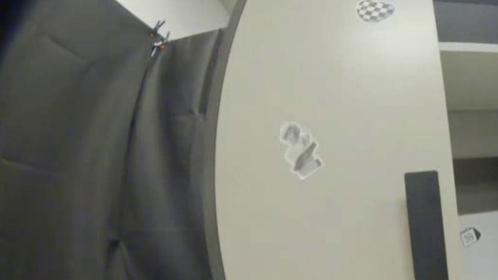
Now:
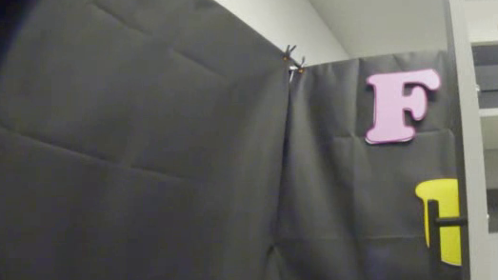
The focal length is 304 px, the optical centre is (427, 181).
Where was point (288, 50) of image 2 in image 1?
[156, 26]
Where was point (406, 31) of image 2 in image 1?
hidden
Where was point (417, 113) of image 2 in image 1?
hidden
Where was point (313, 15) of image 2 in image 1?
out of view
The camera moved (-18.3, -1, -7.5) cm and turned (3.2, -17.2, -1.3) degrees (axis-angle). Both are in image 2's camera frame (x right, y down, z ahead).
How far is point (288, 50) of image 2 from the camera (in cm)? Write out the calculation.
Match in image 1: (156, 26)
Lens distortion: too large to triangulate
Estimated depth ≈ 113.5 cm
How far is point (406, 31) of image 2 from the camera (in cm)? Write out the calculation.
Match in image 1: hidden, so can't triangulate
Estimated depth ≈ 239.4 cm
